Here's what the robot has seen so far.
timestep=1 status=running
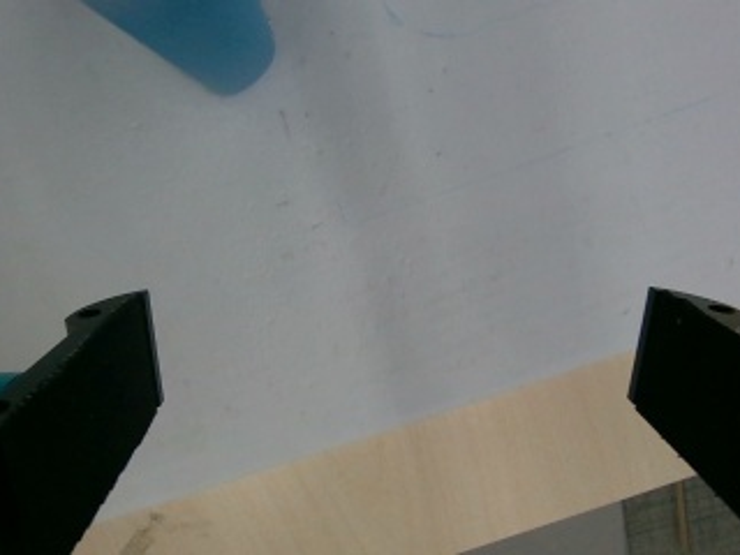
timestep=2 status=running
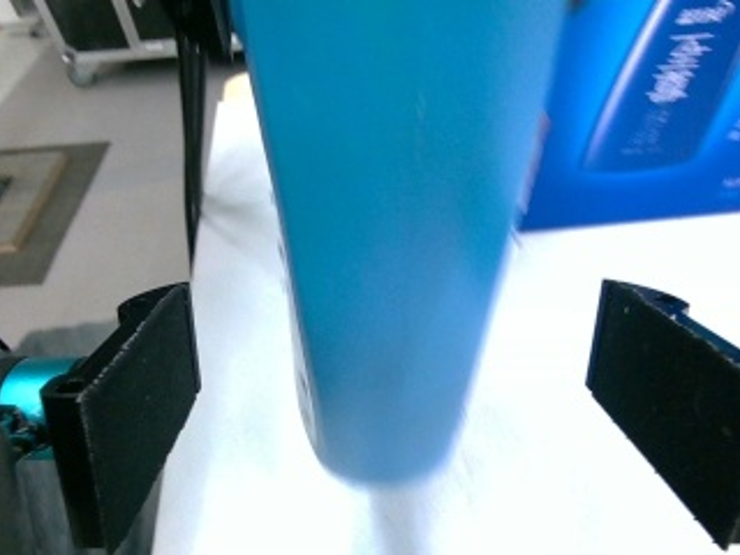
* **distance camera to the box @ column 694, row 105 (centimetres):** 26.3
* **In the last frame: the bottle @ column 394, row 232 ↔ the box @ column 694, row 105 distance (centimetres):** 25.4
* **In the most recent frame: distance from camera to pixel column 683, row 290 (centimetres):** 29.4
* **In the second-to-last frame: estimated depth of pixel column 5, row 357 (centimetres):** 25.8
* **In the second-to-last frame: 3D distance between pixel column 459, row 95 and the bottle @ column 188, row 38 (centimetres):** 13.6
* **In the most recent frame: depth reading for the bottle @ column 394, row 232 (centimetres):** 8.3
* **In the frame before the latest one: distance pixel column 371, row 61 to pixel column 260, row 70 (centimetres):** 5.5
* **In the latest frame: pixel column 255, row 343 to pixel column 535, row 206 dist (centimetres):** 18.1
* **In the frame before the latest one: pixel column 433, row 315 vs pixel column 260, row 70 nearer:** pixel column 260, row 70
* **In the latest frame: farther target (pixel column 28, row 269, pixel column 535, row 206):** pixel column 28, row 269
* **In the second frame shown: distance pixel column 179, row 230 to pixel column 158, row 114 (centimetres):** 74.9
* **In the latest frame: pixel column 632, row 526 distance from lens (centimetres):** 21.2
